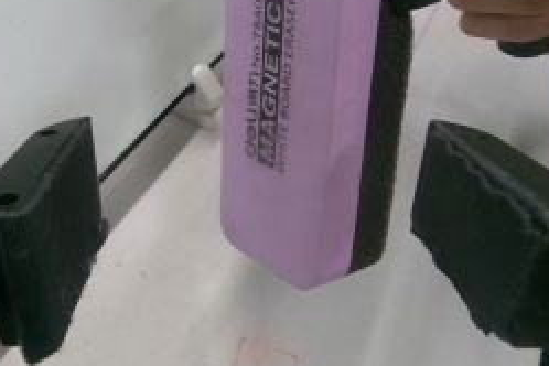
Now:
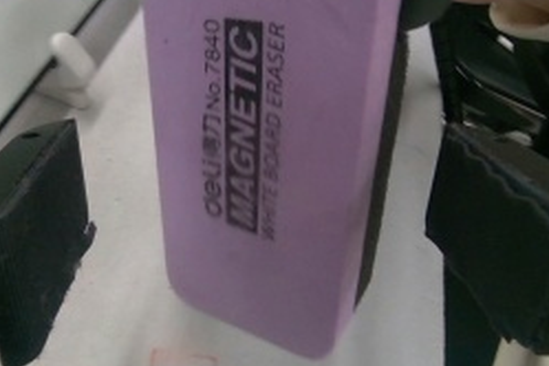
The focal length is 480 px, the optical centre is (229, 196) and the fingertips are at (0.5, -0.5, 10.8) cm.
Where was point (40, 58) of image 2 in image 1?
[182, 84]
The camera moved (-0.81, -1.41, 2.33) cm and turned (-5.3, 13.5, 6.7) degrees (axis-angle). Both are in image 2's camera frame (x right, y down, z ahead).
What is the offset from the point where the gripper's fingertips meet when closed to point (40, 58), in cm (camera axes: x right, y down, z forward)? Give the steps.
Match in image 1: (182, 84)
Lens distortion: small
Corrected for the turn = (182, 84) rotated by (5.3, -13.5, -6.7) degrees = (43, 42)
Shift in y = 42 - 58 = -16 px
Pixels from centre = 42 - 196 = -154 px
Depth = (focal length * move down - pixels from centre * move ahead) / shift = (480 * (-1.41) - (-154) * 2.33) / (-16) = (-676.8 - (-358.82)) / (-16) = -317.98 / (-16) = 19.9 cm
Right of the camera = (x - centre x) * depth / focal length = (40 - 229) * 19.9 / 480 = -7.8 cm
Down from the camera = (y - centre y) * depth / focal length = (58 - 196) * 19.9 / 480 = -5.7 cm
From the fingertips = (right, down, depth) - fingertips = (-7.8, -5.7, 19.9) - (0.5, -0.5, 10.8) = (-8.3, -5.2, 9.1) cm
If I closed now, would that point be between the fingertips? no
